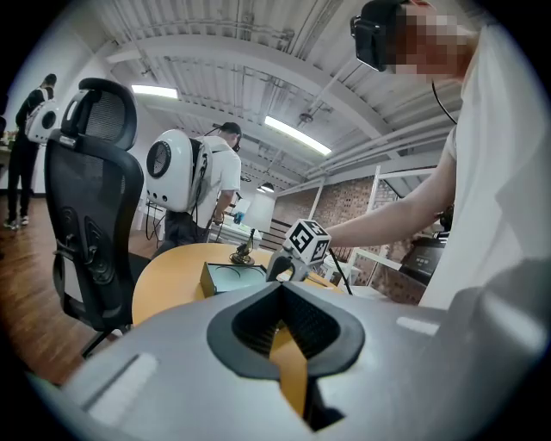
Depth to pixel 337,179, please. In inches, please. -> 132.5 inches.
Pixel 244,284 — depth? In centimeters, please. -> 40.7 centimeters.
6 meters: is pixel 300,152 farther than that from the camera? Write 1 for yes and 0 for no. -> 0
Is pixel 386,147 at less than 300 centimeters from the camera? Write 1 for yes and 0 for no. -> 1
